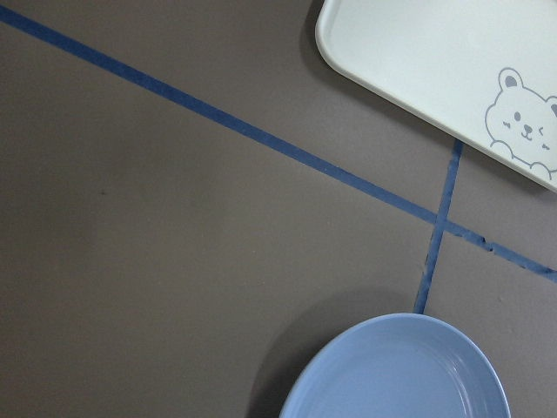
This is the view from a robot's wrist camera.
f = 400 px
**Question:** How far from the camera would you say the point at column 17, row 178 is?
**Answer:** The point at column 17, row 178 sits about 24.9 centimeters away.

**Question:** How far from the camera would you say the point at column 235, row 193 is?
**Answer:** The point at column 235, row 193 sits about 29.3 centimeters away.

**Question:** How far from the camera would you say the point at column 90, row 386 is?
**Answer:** The point at column 90, row 386 sits about 24.9 centimeters away.

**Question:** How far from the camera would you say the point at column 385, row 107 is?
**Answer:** The point at column 385, row 107 sits about 34.4 centimeters away.

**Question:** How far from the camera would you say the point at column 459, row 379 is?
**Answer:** The point at column 459, row 379 sits about 33.0 centimeters away.

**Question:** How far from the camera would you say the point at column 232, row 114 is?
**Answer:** The point at column 232, row 114 sits about 29.9 centimeters away.

